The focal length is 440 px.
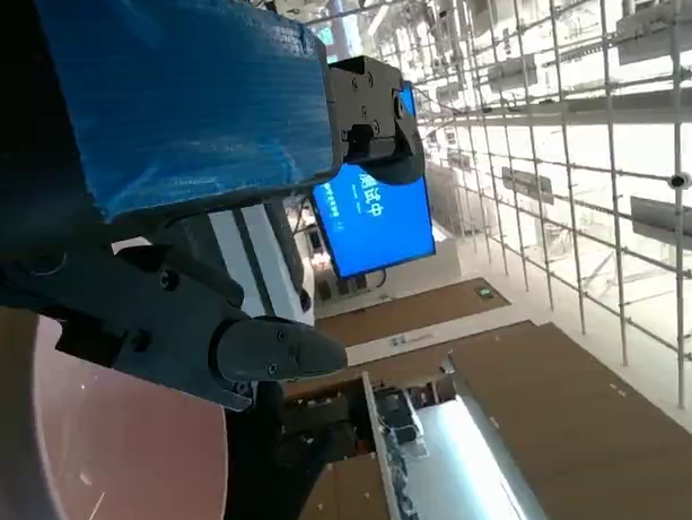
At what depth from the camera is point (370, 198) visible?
1.423m

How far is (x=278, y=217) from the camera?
4.188ft

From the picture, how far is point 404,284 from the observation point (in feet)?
17.067

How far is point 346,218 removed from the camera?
145.0 cm

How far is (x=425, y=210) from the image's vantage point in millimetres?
1466

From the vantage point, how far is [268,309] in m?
1.256

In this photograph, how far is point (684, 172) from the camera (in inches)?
113.00

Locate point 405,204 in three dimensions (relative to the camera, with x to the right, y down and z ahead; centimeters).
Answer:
(19.4, -18.2, 144.7)

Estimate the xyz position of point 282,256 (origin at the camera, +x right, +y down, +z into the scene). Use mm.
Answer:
(-180, -11, 1263)

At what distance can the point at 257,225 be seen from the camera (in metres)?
1.164

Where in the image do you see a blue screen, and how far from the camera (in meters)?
(377,223), 1.469 meters
